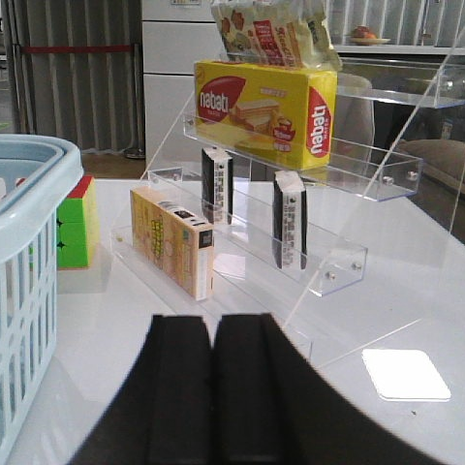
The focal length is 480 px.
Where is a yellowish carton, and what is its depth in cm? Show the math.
Position in the image: (263, 110)
Opposite edges: (258, 156), (266, 65)
Span in pixels = sqrt((266 - 258)^2 + (156 - 65)^2) = 91 px
Real span ≈ 9.1 cm
Distance = focal length * real span / span in pixels = 480 * 9.1 / 91 = 48.0 cm
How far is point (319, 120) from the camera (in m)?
0.449
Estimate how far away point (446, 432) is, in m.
0.353
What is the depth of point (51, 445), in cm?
33.5
